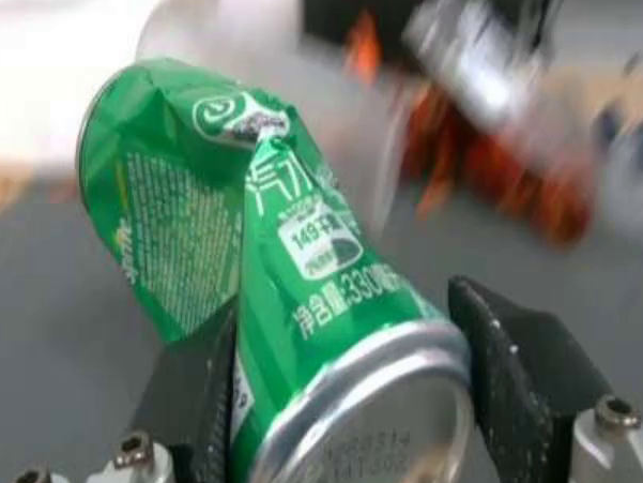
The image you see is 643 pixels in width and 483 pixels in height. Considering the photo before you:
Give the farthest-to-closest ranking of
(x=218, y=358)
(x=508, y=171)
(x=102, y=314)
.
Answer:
(x=508, y=171) → (x=102, y=314) → (x=218, y=358)

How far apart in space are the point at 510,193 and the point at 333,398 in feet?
0.771

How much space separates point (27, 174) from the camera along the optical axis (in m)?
0.327

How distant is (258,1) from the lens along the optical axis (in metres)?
0.623

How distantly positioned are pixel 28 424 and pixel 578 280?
0.233 m

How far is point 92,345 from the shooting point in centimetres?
19.8

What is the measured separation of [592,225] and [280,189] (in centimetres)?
22.9

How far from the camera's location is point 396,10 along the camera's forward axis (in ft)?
1.753

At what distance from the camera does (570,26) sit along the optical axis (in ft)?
8.206

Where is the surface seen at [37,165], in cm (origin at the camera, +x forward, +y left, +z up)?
(32.3, 17.8, 3.6)

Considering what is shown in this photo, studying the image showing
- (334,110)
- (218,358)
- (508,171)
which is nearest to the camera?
(218,358)

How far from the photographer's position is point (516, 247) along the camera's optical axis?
0.883ft

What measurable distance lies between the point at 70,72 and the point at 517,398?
29.1cm

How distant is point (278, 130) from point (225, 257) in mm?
28

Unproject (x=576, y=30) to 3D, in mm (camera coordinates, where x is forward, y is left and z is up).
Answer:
(2504, -1188, 735)

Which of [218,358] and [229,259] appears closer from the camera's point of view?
[218,358]

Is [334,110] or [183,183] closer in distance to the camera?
[183,183]

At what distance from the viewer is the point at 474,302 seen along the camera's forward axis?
0.115 meters

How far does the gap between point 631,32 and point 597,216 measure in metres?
2.664

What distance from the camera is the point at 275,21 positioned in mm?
627

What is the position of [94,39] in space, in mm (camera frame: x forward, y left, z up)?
(299, 130, 87)

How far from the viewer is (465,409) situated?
0.109 m

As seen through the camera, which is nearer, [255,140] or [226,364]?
[226,364]
